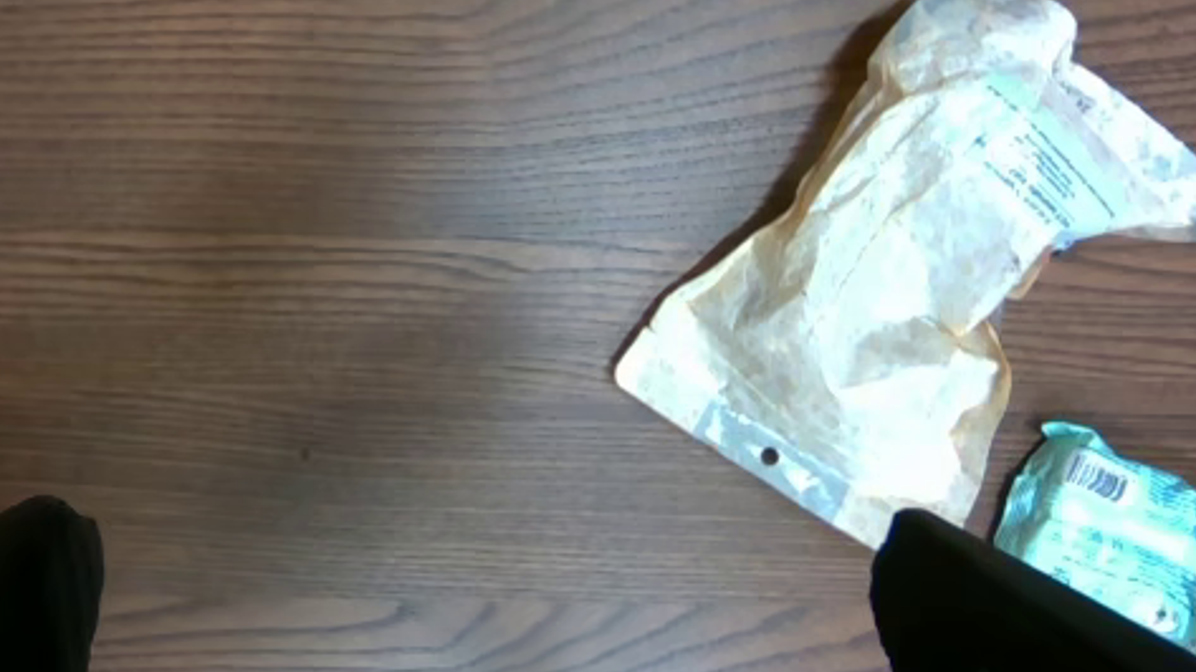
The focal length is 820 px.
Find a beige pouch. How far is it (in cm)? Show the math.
Pixel: (820, 354)
Edge pixels: (745, 465), (1106, 86)
Apparent size = √((1106 - 745)² + (465 - 86)²) = 523 px
Physical size ≈ 20.9 cm
Depth = focal length · physical size / apparent size = 820 · 20.9 / 523 = 32.8 cm
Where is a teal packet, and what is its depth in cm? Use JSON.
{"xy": [1108, 526], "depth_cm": 34.7}
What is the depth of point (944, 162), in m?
0.313
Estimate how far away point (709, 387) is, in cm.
35.4
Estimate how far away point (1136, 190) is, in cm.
31.3
